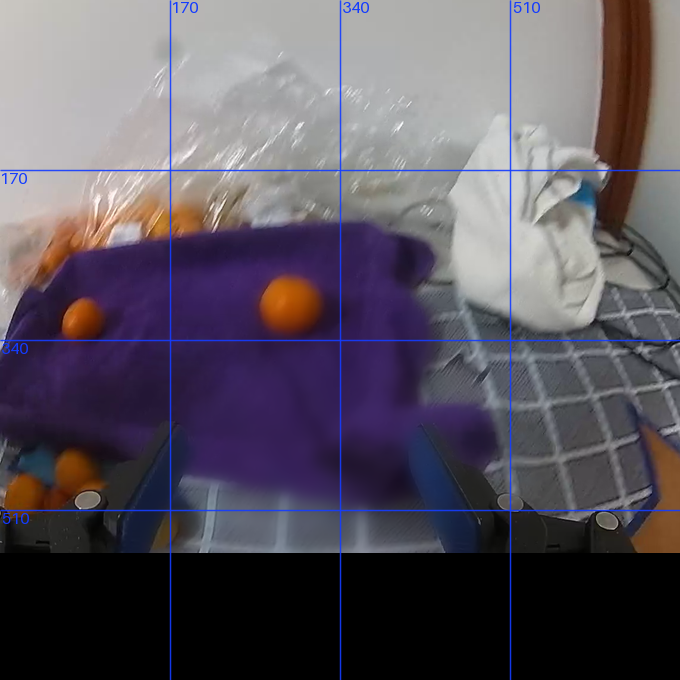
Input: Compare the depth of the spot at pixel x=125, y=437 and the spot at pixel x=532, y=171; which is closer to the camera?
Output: The spot at pixel x=125, y=437.
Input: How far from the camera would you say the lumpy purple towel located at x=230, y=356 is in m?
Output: Approx. 0.249 m.
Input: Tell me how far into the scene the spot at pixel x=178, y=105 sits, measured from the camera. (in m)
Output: Approx. 0.362 m.
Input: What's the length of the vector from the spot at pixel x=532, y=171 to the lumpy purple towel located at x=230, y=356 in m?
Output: Approx. 0.274 m.
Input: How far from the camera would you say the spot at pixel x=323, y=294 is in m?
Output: Approx. 0.292 m.
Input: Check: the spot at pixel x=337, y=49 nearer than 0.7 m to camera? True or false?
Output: True.
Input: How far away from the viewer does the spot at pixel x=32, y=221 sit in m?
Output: Approx. 0.375 m.
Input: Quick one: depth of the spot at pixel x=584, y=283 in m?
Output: Approx. 0.241 m.
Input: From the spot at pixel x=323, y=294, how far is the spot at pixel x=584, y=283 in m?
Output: Approx. 0.211 m.
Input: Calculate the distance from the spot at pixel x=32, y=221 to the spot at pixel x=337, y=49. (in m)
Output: Approx. 0.455 m.
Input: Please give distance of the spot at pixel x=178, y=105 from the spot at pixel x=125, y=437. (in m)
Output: Approx. 0.356 m.
